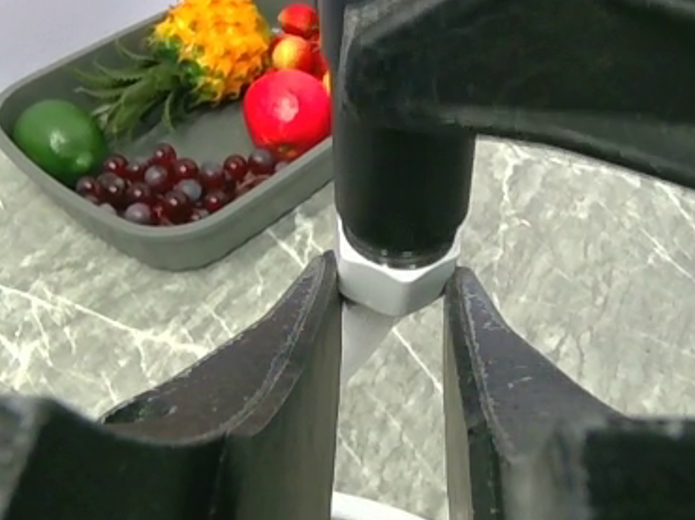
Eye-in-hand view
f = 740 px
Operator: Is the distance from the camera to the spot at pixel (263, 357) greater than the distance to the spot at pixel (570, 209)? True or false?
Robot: false
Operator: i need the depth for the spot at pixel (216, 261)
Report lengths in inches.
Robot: 23.2 inches
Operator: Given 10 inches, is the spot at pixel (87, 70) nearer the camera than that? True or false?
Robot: false
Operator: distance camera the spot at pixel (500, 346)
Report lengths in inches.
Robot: 3.9 inches
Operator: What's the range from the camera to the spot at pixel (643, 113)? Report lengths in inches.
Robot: 3.7 inches
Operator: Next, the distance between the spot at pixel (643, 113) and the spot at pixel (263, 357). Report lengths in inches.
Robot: 2.4 inches
